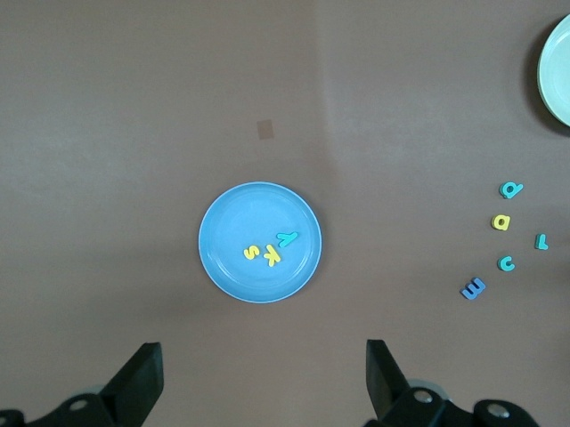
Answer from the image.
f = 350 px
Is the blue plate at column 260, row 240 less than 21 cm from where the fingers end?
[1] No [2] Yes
[1] No
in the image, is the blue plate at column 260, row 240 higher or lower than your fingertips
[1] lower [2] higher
[2] higher
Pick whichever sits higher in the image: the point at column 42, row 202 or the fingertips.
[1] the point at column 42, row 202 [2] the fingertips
[1] the point at column 42, row 202
